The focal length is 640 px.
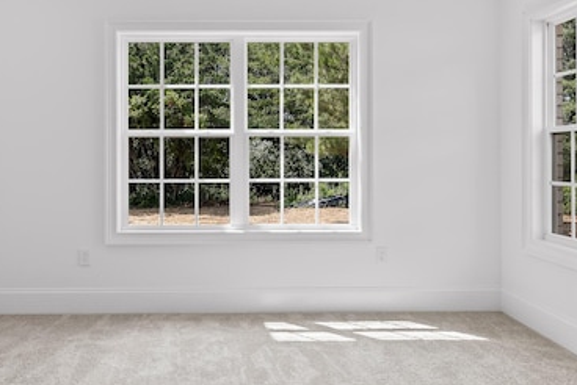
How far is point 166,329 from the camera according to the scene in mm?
4282

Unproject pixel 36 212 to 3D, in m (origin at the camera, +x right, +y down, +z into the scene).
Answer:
(-1.83, 0.14, 4.59)

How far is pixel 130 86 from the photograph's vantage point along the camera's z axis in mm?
4728

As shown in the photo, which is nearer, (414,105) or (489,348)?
(489,348)

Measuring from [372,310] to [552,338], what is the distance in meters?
1.21

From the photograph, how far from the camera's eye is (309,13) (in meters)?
4.71

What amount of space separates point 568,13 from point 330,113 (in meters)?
1.74

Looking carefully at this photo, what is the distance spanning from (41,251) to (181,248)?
1013 millimetres

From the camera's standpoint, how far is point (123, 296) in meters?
4.67

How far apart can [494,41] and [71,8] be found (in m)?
3.13

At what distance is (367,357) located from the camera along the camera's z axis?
3.80 m

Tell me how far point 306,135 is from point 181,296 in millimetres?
1521

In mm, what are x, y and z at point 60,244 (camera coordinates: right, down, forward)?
(-1663, 383, 4624)

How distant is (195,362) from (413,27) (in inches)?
112

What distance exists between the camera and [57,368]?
3496 mm

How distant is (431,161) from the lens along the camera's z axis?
15.9ft

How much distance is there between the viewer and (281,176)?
4.93 meters

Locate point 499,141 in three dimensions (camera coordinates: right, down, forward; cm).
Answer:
(155, -38, 489)

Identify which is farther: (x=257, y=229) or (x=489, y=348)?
(x=257, y=229)

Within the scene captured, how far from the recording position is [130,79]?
4.77m
